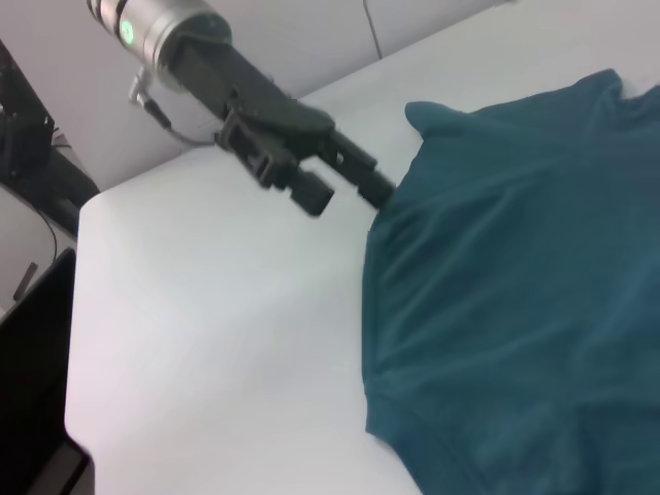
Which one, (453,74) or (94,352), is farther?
(453,74)

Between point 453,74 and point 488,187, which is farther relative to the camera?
point 453,74

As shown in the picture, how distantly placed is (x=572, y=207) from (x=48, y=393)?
0.563 metres

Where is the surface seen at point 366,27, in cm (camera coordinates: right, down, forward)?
(3.8, -27.9, 78.5)

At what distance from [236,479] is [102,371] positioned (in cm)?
17.7

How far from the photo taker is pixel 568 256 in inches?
15.54

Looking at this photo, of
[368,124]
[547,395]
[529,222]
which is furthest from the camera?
[368,124]

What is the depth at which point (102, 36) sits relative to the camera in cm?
68.8

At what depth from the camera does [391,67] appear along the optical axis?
77.0cm

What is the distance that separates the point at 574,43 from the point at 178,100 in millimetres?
448

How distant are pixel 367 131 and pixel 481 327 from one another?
1.080 ft

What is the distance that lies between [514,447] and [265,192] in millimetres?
386

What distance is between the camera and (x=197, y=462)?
372mm

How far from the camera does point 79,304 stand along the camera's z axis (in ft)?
1.865

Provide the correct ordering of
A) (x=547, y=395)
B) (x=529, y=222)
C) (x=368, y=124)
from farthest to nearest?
(x=368, y=124)
(x=529, y=222)
(x=547, y=395)

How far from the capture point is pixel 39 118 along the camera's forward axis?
144.2 centimetres

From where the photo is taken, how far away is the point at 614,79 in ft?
1.799

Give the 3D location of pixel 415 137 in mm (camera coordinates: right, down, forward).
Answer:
(76, -109, 605)

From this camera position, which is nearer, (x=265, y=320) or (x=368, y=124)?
(x=265, y=320)

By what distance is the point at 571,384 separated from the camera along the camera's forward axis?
1.055 ft

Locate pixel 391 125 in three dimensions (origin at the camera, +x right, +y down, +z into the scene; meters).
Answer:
(0.057, -0.128, 0.643)

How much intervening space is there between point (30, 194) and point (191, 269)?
1254 mm

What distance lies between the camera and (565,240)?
40.6 centimetres
